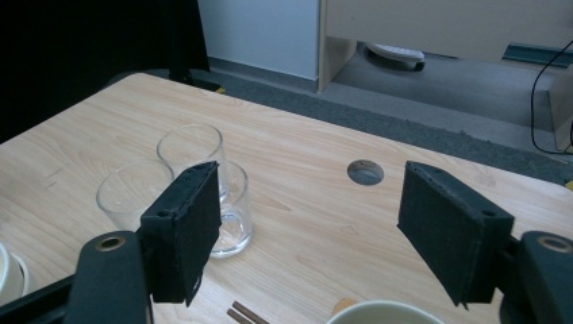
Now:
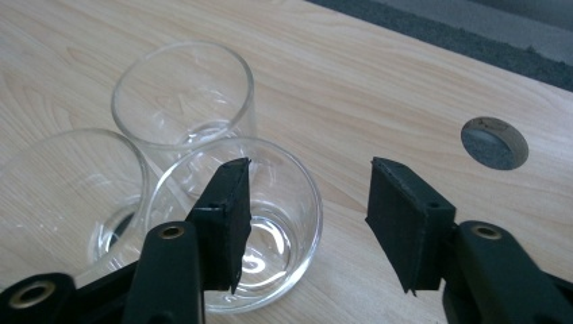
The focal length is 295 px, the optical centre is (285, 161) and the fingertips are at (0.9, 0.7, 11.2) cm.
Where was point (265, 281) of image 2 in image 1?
[229, 244]
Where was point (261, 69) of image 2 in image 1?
[233, 142]
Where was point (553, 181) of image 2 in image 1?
[395, 189]
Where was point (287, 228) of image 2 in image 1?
[243, 219]
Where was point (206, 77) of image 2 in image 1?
[201, 148]
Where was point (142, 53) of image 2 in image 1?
[161, 136]
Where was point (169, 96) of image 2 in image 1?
[179, 159]
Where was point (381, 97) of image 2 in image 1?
[303, 153]
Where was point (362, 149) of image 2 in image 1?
[289, 179]
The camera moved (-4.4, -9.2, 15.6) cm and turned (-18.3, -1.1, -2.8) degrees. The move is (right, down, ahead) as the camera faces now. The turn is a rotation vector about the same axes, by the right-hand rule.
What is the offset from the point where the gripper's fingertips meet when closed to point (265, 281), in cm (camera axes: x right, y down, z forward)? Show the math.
In image 1: (229, 244)
Lens distortion: small
With the camera's turn undone = (229, 244) rotated by (18.3, 1.1, 2.8) degrees = (235, 145)
Shift in y = 145 − 281 = -136 px
Pixels from centre = 145 − 161 = -16 px
Depth = (focal length × move down − pixels from centre × move ahead) ÷ shift = (295 × (-9.2) − (-16) × 15.6) ÷ (-136) = (-2714 − (-249.6)) ÷ (-136) = -2464.4 ÷ (-136) = 18.1 cm
Right of the camera = (x − centre x) × depth ÷ focal length = (265 − 285) × 18.1 ÷ 295 = -1.2 cm
Down from the camera = (y − centre y) × depth ÷ focal length = (281 − 161) × 18.1 ÷ 295 = 7.4 cm
Offset = (right, down, depth) − fingertips = (-1.2, 7.4, 18.1) − (0.9, 0.7, 11.2) = (-2.1, 6.7, 6.9) cm
Between the fingers? no
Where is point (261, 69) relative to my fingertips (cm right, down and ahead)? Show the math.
In image 1: (233, 142)
Lens distortion: small
With the camera's turn undone = (233, 142) rotated by (18.3, 1.1, 2.8) degrees = (239, 39)
Shift in y = 39 − 69 = -30 px
Pixels from centre = 39 − 161 = -122 px
Depth = (focal length × move down − pixels from centre × move ahead) ÷ shift = (295 × (-9.2) − (-122) × 15.6) ÷ (-30) = (-2714 − (-1903.2)) ÷ (-30) = -810.8 ÷ (-30) = 27.0 cm
Right of the camera = (x − centre x) × depth ÷ focal length = (261 − 285) × 27.0 ÷ 295 = -2.2 cm
Down from the camera = (y − centre y) × depth ÷ focal length = (69 − 161) × 27.0 ÷ 295 = -8.4 cm
Offset = (right, down, depth) − fingertips = (-2.2, -8.4, 27.0) − (0.9, 0.7, 11.2) = (-3.1, -9.1, 15.8) cm
Between the fingers? no
